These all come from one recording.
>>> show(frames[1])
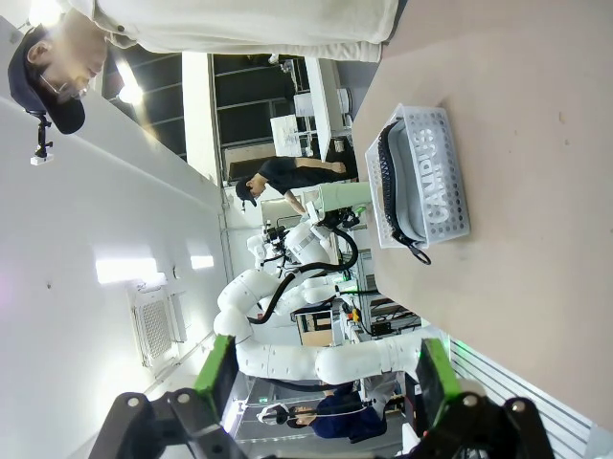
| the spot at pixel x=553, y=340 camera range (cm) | 32.6 |
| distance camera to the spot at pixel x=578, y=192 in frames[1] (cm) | 25.6 |
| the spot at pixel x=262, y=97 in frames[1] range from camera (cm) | 559.0 |
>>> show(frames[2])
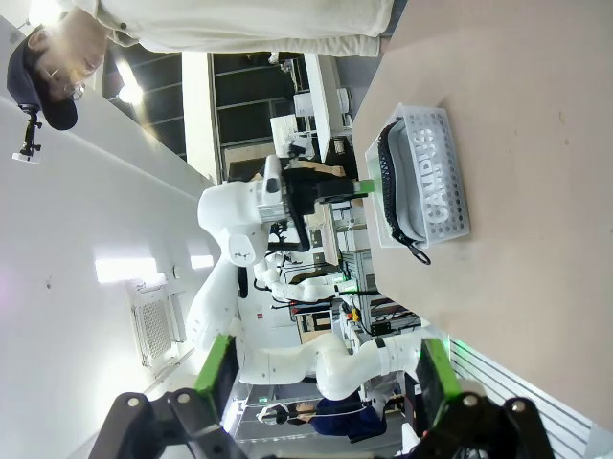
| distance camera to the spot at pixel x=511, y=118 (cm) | 33.7 |
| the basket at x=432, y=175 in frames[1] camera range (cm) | 48.6 |
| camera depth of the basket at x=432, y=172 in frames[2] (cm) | 48.5 |
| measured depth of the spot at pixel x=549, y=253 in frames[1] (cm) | 32.4 |
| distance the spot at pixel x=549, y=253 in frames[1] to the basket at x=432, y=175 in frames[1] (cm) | 21.4 |
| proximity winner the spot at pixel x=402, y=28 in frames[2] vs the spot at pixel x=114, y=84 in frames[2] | spot at pixel x=402, y=28 in frames[2] |
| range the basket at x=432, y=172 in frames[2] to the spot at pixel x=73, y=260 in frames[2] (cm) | 297.0 |
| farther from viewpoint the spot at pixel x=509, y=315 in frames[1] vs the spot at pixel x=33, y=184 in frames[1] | spot at pixel x=33, y=184 in frames[1] |
